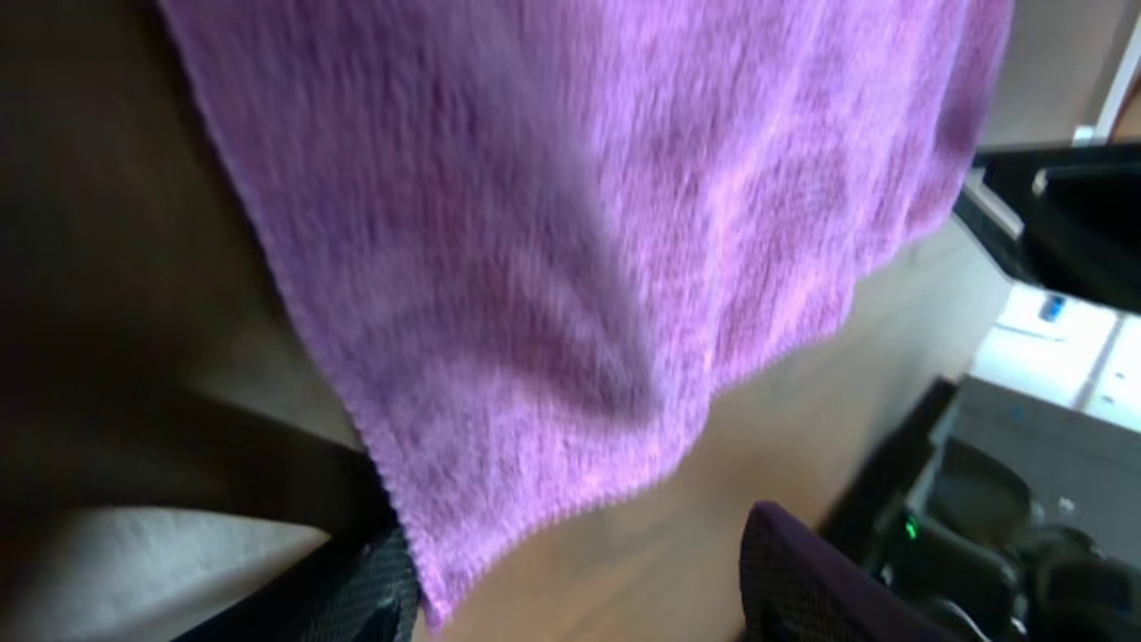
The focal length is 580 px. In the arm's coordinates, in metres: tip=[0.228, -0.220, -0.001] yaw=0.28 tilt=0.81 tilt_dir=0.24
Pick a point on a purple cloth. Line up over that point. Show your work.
Purple cloth: at (580, 193)
Spot straight below the gripper: (523, 492)
Gap right in the image ≈ 0.014 m
Gap up in the image ≈ 0.051 m
Image right, in the arm's axes = (cos(yaw), sin(yaw)) = (cos(0.28), sin(0.28)) = (0.961, 0.276)
Image up, in the arm's axes = (-sin(yaw), cos(yaw)) = (-0.276, 0.961)
Move = gap right × image right + gap up × image up = 0.014 × (0.961, 0.276) + 0.051 × (-0.276, 0.961) = (-0.001, 0.053) m
Goal = tip + move = (0.228, -0.220) + (-0.001, 0.053) = (0.227, -0.167) m
Distance to move = √((-0.001)² + 0.053²) = 0.053 m
Lined up to begin with (within 0.02 m)? 0.053 ≥ 0.02, so no
